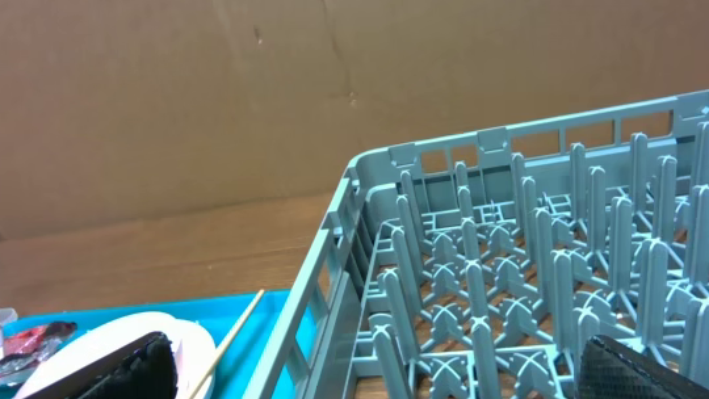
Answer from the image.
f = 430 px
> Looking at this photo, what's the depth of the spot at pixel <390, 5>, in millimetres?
The depth is 520 mm.
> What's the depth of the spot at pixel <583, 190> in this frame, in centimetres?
About 40.8 cm from the camera.
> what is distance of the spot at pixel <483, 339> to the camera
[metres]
Maybe 0.240 m.
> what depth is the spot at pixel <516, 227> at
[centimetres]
41.6 cm or so.
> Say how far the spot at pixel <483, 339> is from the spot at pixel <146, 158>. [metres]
My estimate is 0.635 m.
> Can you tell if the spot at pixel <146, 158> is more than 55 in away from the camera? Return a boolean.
False
